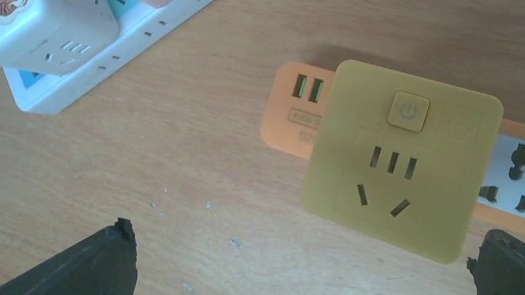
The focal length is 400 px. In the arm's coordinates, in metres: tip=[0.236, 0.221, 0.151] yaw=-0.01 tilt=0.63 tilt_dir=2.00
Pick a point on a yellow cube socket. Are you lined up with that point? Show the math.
Yellow cube socket: pixel (399, 159)
Spot straight below the gripper: (347, 218)
Offset right in the image ≈ 0.019 m
Offset up in the image ≈ 0.021 m
Image right, in the arm's axes = (cos(yaw), sin(yaw)) = (cos(-0.01), sin(-0.01)) = (1.000, -0.010)
Image up, in the arm's axes = (-sin(yaw), cos(yaw)) = (0.010, 1.000)
Move = offset right × image right + offset up × image up = 0.019 × (1.000, -0.010) + 0.021 × (0.010, 1.000) = (0.019, 0.021) m
Goal = tip + move = (0.236, 0.221) + (0.019, 0.021) = (0.255, 0.242) m
Distance to move = √(0.019² + 0.021²) = 0.028 m
Lined up (within 0.02 m)? 0.028 ≥ 0.02, so no
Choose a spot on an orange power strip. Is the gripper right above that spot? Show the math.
Orange power strip: pixel (301, 88)
Spot straight below the gripper: (347, 218)
Offset right in the image ≈ -0.036 m
Offset up in the image ≈ 0.058 m
Image right, in the arm's axes = (cos(yaw), sin(yaw)) = (cos(-0.01), sin(-0.01)) = (1.000, -0.010)
Image up, in the arm's axes = (-sin(yaw), cos(yaw)) = (0.010, 1.000)
Move = offset right × image right + offset up × image up = -0.036 × (1.000, -0.010) + 0.058 × (0.010, 1.000) = (-0.035, 0.058) m
Goal = tip + move = (0.236, 0.221) + (-0.035, 0.058) = (0.201, 0.279) m
Distance to move = √((-0.035)² + 0.058²) = 0.068 m
Lined up (within 0.02 m)? 0.068 ≥ 0.02, so no
